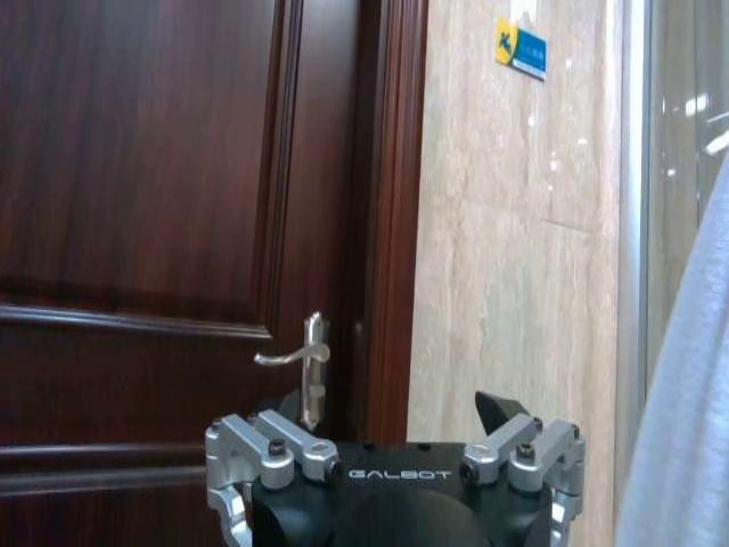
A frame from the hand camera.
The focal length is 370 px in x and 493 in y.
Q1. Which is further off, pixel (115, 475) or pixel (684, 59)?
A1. pixel (684, 59)

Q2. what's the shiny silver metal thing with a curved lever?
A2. it's a door handle.

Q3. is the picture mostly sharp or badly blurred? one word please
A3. sharp

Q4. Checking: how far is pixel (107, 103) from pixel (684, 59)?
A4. 1.149 m

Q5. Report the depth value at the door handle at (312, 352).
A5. 0.586 m

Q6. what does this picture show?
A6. a black and silver robot gripper in front of a dark reddish-brown door and a beige stone-look wall with a small blue and yellow sign, with some pale fabric off to the right.

